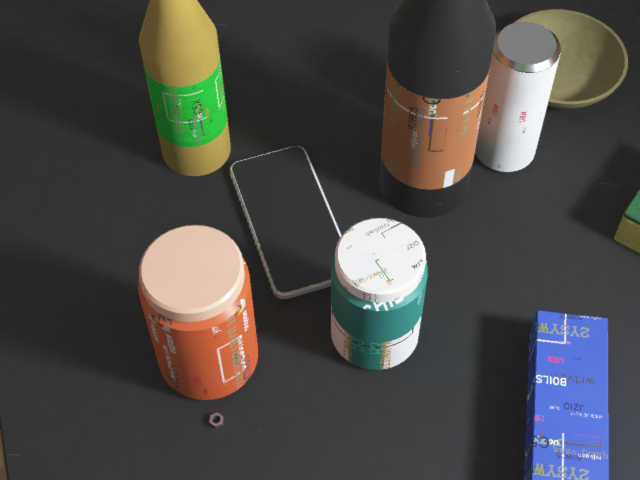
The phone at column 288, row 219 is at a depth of 90 centimetres.
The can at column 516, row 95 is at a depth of 85 centimetres.
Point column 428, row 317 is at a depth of 86 centimetres.
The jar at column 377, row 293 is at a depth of 74 centimetres.
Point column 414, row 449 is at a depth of 80 centimetres.
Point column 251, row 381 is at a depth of 83 centimetres.
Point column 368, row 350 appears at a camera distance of 80 centimetres.
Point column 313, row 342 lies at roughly 85 centimetres from the camera.
